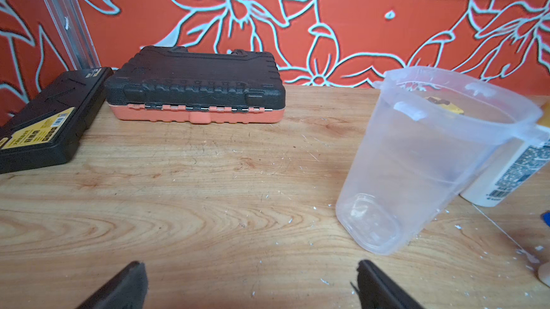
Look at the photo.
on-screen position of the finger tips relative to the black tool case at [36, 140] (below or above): below
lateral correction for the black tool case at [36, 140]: left
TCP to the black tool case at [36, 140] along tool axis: 0.163 m
